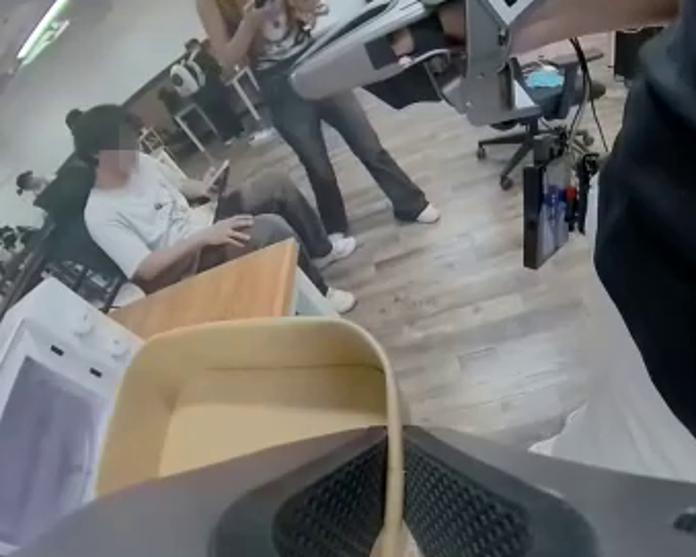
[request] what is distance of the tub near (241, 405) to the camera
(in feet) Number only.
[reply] 0.6
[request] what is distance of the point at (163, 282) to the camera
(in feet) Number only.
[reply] 3.7
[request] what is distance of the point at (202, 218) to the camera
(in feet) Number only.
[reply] 4.0
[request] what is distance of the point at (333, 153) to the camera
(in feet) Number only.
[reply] 7.9
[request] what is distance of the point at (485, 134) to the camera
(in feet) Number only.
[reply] 5.7
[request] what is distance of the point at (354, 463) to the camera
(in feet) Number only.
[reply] 0.3
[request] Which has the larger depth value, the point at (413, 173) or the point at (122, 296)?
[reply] point at (413, 173)
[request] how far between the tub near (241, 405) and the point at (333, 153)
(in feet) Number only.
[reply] 8.1
